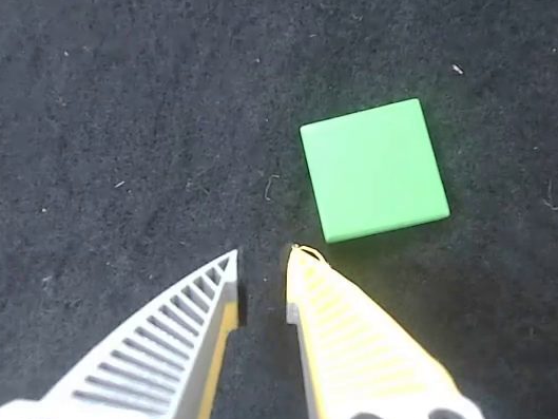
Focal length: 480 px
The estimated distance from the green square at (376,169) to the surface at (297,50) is 4.8 cm.
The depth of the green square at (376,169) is 13.6 cm.
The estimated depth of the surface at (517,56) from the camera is 14.4 cm.
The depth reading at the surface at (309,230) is 14.4 cm.
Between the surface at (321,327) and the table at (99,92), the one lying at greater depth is the table at (99,92).
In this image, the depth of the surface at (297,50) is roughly 15.3 cm.
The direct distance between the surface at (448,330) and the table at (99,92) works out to 13.2 cm.
